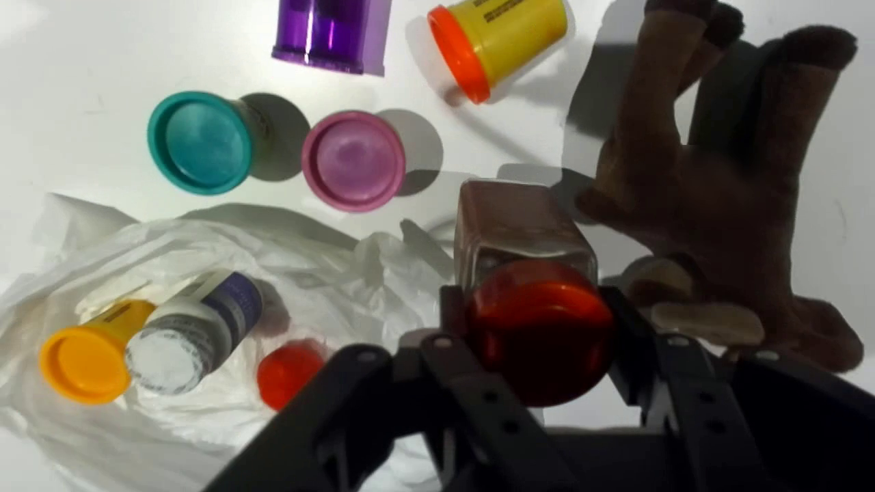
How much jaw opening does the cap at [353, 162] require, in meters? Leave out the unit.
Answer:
0.050
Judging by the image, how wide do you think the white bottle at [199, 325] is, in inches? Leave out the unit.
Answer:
1.7
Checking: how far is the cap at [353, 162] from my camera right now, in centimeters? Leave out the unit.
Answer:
25.0
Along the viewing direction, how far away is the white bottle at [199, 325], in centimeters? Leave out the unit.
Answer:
26.0
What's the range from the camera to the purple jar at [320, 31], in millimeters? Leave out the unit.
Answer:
240
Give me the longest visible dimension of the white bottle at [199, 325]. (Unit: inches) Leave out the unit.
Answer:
3.2
